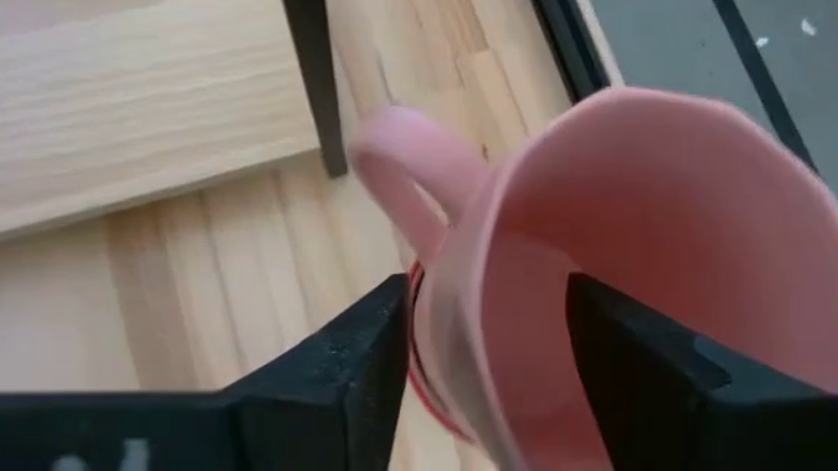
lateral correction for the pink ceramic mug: Right.
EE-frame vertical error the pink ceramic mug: Up 0.3 centimetres.
